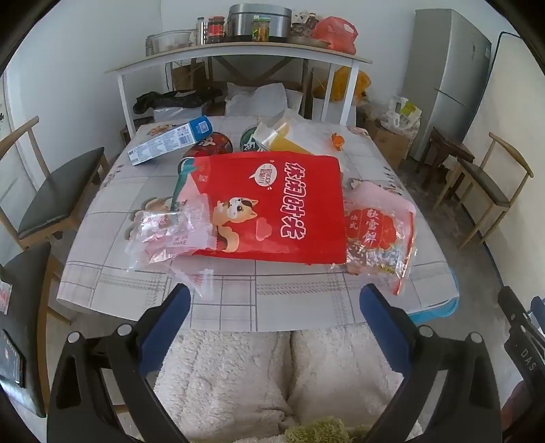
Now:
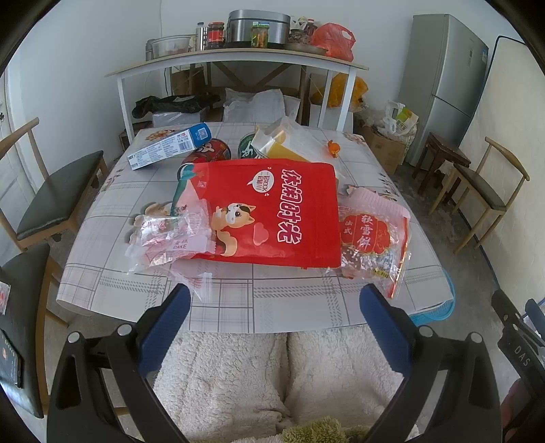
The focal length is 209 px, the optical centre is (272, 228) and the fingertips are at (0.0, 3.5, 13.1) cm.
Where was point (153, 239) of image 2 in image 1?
[153, 235]
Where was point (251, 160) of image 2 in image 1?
[253, 153]
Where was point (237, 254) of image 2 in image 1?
[239, 250]
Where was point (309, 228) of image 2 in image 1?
[314, 223]
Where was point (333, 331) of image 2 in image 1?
[338, 329]
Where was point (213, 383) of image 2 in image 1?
[214, 382]
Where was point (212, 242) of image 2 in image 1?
[213, 238]
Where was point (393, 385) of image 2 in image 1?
[397, 384]
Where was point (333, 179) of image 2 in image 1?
[338, 173]
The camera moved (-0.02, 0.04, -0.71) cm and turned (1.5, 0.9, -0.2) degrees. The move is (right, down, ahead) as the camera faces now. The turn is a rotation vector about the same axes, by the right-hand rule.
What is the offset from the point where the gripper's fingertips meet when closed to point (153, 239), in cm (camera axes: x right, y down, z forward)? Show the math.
Match in image 1: (153, 235)
Lens distortion: too large to triangulate
Estimated depth ≈ 21.7 cm
Right of the camera ≈ -13.9 cm
Down from the camera ≈ 1.3 cm
From the fingertips = (right, down, depth) − fingertips = (-13.9, 1.3, 21.7) − (0.0, 3.5, 13.1) = (-13.9, -2.2, 8.6) cm
Between the fingers? no
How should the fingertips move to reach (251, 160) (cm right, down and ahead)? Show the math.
Match in image 1: (253, 153)
Lens distortion: small
Without the rotation = (253, 153) rotated by (-1.5, -0.9, 0.2) degrees = (250, 159)
Shift in x = 250 − 251 = -1 px, too small to triangulate
Estimated depth ≈ 25.6 cm
Right of the camera ≈ -2.6 cm
Down from the camera ≈ -8.7 cm
From the fingertips = (right, down, depth) − fingertips = (-2.6, -8.7, 25.6) − (0.0, 3.5, 13.1) = (-2.6, -12.2, 12.5) cm
Between the fingers? no
